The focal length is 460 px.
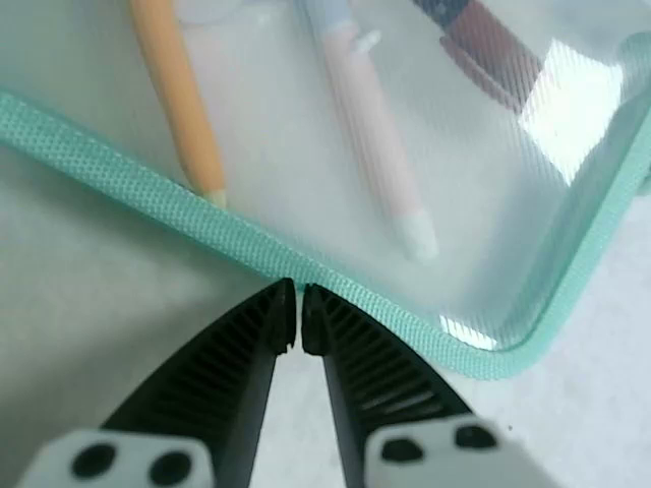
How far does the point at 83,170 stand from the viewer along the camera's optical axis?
5.54 inches

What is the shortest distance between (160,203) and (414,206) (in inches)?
3.54

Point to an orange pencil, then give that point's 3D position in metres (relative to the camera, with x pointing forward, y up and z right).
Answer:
(184, 112), at (0.151, 0.043, -0.049)

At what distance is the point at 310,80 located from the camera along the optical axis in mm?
162

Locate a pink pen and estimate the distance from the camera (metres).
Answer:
(372, 133), 0.168 metres

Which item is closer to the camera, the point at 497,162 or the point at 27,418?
the point at 27,418

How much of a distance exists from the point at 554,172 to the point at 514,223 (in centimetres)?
2.9

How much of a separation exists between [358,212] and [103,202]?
8.5 centimetres

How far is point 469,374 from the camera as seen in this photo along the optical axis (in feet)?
0.579

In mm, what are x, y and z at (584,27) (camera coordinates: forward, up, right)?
(193, 91, 105)

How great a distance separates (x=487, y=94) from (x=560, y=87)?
0.114ft

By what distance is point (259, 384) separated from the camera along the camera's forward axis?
104mm

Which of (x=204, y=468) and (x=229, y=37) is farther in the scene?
(x=229, y=37)

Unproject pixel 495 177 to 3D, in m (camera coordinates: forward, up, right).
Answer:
(0.185, 0.027, 0.065)

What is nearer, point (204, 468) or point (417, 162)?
point (204, 468)

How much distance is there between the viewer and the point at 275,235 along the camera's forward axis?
0.527 feet

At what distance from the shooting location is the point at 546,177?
191 millimetres

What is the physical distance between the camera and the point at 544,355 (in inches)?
7.36

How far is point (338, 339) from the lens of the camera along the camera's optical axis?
0.356ft
